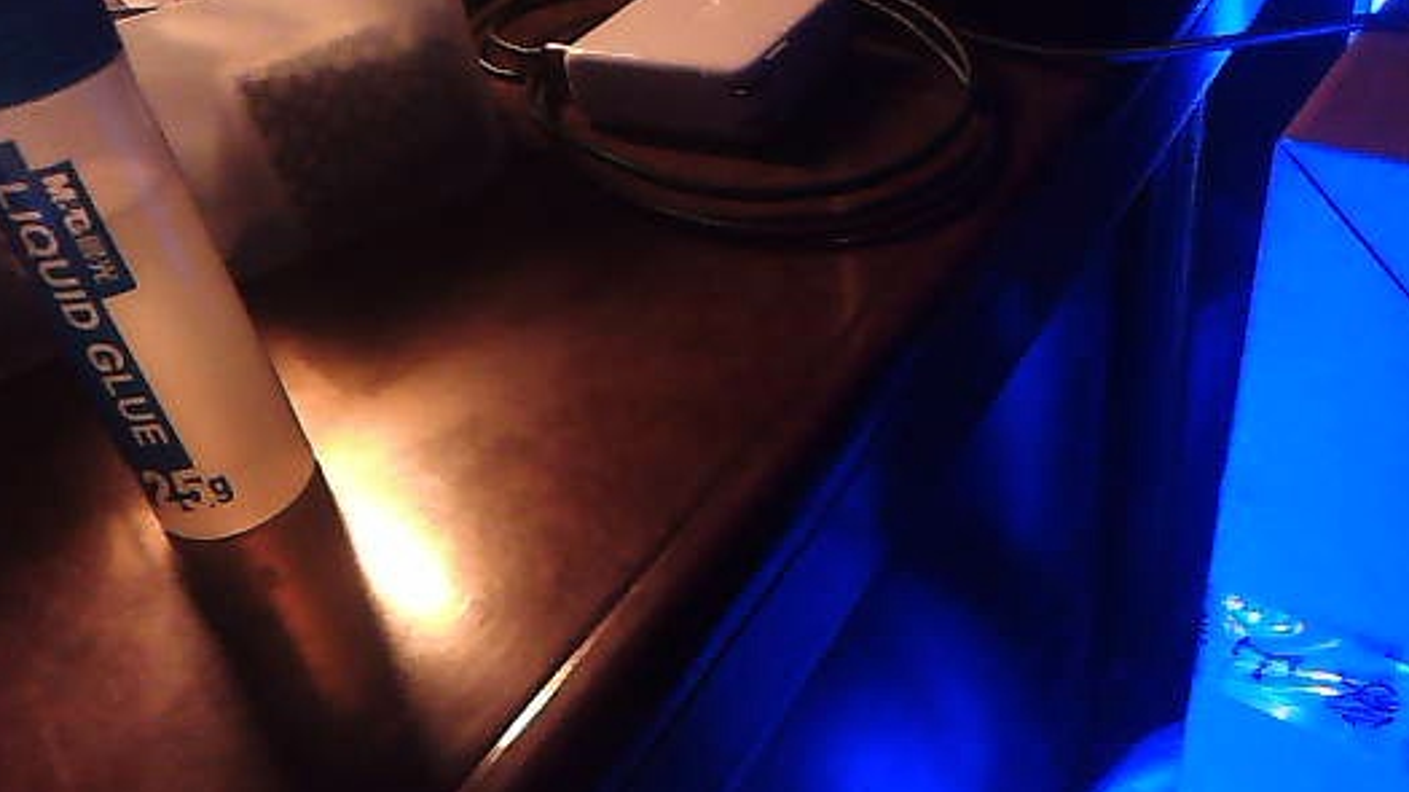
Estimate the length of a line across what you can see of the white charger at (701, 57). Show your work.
Real size ≈ 9.4 cm
Endpoints: (564, 57), (833, 57)
Size in pixels = 833 - 564 = 269 px
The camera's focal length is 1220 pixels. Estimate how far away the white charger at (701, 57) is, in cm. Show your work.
Distance = focal length × real size / size in pixels = 1220 × 9.4 / 269 = 42.6 cm
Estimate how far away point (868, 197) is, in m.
0.373
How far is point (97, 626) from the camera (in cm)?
26.9
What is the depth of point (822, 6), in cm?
42.9
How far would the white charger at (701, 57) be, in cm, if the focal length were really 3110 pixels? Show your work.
Distance = focal length × real size / size in pixels = 3110 × 9.4 / 269 = 108.7 cm
